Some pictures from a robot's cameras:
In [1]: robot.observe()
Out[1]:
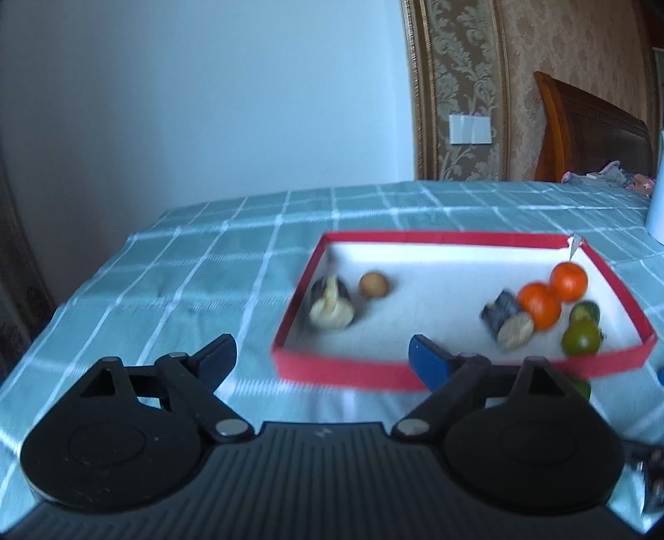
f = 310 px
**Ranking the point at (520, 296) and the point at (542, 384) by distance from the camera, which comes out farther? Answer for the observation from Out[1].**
The farther one is the point at (520, 296).

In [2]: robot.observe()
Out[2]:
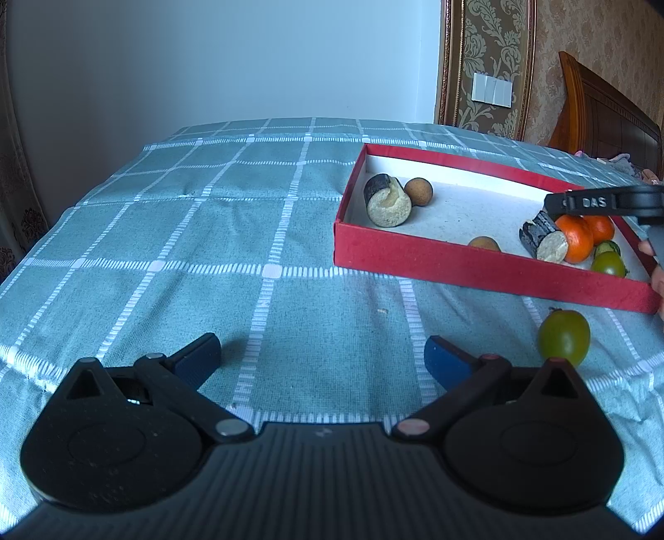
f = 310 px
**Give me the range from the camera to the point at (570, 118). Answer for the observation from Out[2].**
About 816 millimetres from the camera.

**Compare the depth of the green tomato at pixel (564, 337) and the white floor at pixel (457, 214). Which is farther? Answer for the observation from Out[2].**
Looks like the white floor.

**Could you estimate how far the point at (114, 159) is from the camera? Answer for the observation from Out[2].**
688 millimetres, roughly.

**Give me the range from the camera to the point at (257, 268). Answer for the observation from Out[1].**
Looks like 363 millimetres.

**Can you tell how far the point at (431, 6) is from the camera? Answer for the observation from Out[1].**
About 619 millimetres.

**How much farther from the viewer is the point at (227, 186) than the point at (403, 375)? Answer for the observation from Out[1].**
The gap is 614 millimetres.

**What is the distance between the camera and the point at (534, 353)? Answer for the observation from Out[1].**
Depth: 198 millimetres.

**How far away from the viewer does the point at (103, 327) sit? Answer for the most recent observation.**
About 158 millimetres from the camera.

